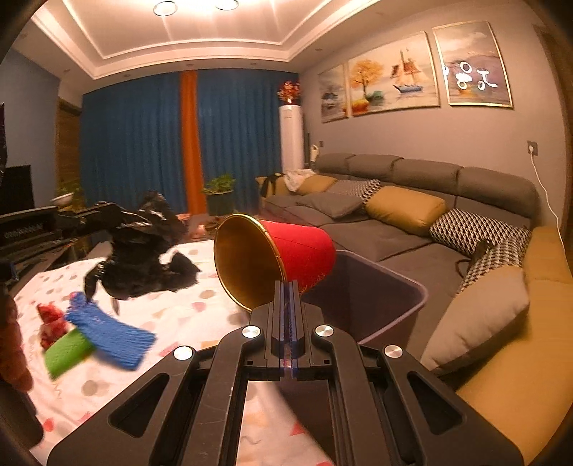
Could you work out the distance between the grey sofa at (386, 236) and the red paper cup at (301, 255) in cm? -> 133.7cm
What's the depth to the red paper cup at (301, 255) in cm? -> 14.2cm
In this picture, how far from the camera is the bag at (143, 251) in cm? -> 14.9cm
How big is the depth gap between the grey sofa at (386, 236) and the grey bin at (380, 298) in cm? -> 98.4cm
